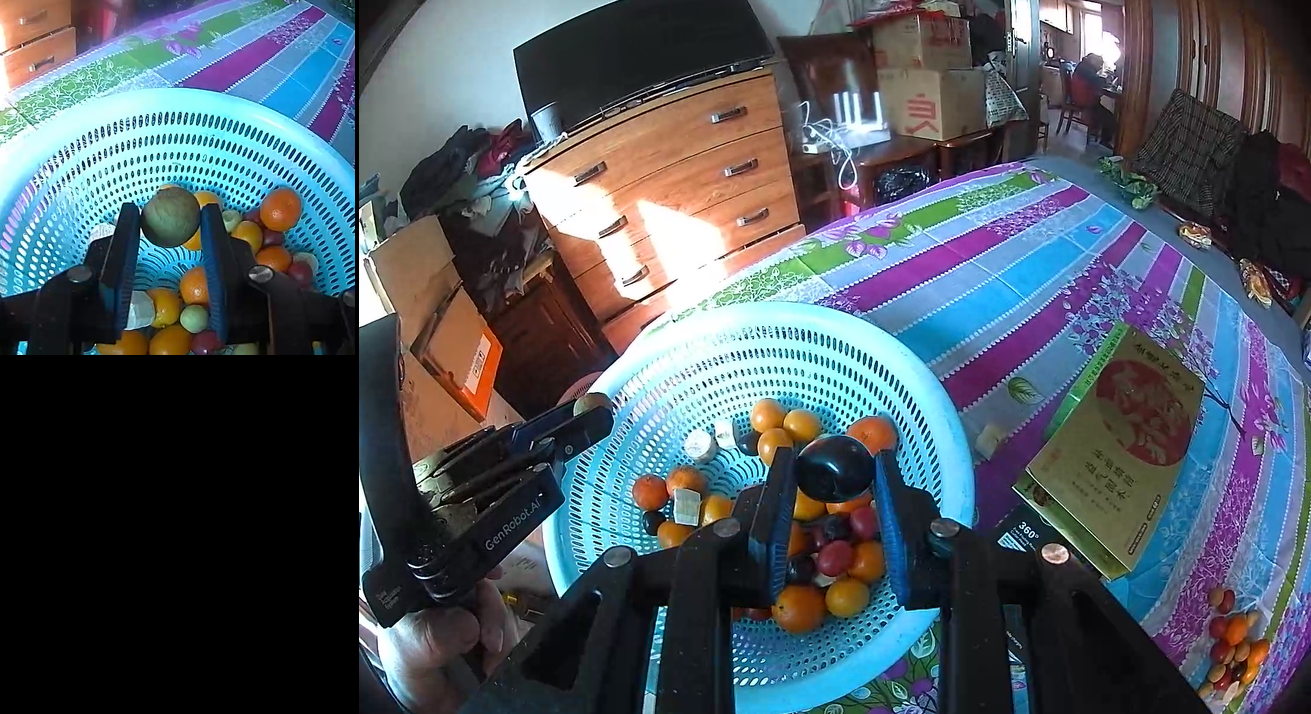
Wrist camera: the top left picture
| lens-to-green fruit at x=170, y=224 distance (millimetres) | 112 |
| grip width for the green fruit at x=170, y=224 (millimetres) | 25 |
